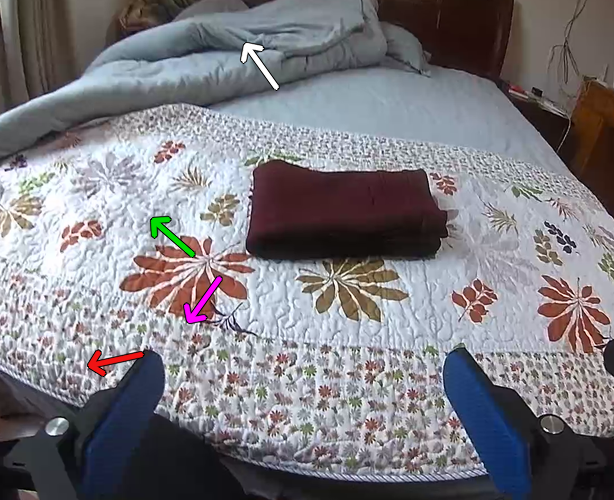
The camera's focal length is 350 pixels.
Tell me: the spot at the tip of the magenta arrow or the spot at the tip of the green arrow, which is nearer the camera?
spot at the tip of the magenta arrow
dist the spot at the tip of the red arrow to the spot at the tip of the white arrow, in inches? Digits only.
44.1
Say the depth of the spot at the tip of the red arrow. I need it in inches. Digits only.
13.2
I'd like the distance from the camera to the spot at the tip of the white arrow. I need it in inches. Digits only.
41.9
